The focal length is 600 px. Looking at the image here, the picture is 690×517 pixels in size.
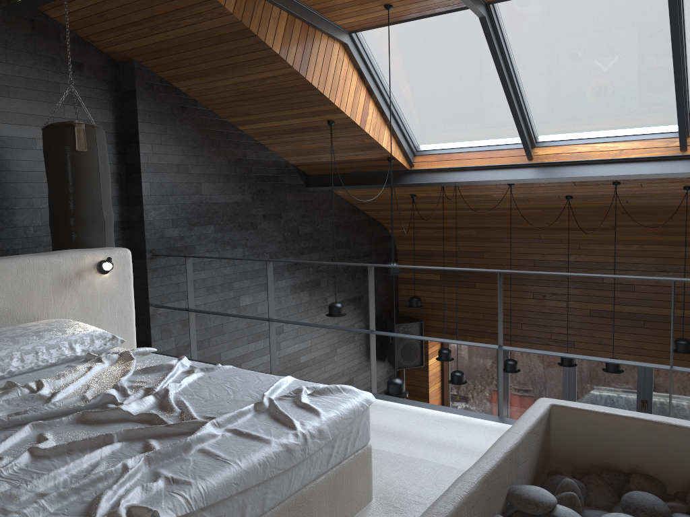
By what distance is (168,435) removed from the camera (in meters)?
1.92

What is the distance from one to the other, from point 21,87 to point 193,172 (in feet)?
5.41

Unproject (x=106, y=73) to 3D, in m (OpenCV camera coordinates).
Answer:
(-2.08, -1.60, 5.21)

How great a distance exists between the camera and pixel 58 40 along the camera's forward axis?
15.8ft

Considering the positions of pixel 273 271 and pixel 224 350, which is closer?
pixel 224 350

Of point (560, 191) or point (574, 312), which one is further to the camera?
point (574, 312)

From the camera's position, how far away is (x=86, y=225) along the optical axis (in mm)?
4180

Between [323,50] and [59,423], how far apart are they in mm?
4013

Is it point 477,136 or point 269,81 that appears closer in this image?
point 269,81

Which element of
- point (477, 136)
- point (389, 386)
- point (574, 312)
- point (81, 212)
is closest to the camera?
point (81, 212)

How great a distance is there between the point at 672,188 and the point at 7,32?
5.95m

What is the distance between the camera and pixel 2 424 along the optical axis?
2.01 meters

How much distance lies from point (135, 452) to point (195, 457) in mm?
197

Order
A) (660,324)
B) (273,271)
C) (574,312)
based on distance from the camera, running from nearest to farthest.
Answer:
(273,271)
(660,324)
(574,312)

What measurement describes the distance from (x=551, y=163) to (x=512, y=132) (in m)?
0.51

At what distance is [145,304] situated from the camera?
17.9 feet

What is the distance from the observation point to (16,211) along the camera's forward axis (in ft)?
15.0

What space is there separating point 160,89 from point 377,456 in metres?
4.08

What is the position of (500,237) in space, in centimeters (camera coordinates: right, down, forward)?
(211, -27, 813)

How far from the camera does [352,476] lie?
7.16 feet

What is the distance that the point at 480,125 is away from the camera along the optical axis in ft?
19.6

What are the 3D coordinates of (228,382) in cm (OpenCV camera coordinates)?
(-48, 52, 246)

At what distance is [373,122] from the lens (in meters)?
5.90
